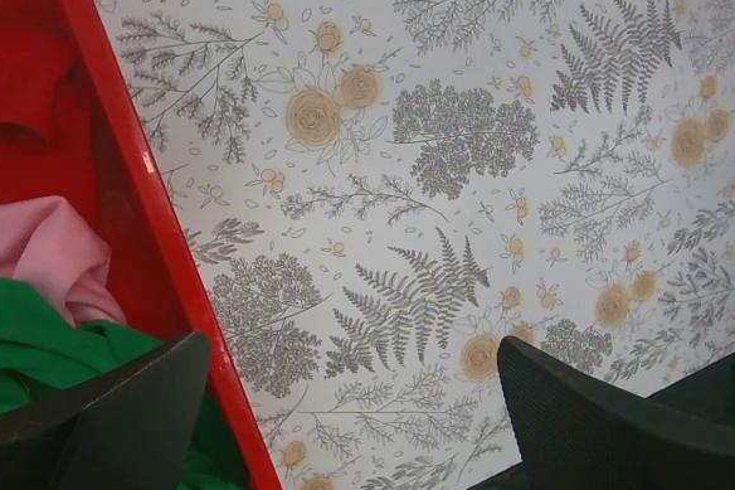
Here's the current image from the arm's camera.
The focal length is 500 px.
What is the forward (approach-axis) distance from the jaw tips to the green shirt at (24, 343) (centimetres)?
3.6
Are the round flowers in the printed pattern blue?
No, the round flowers are a pale yellow-orange.
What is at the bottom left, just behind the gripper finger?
A crumpled green cloth
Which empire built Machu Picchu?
The Inca Empire
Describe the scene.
A gripper with two dark fingers is above a pale surface printed with ferns, leafy sprigs and flowers. On the left is part of a red container holding crumpled fabric in several colours. A dark area shows past the surface's edge at the bottom right.
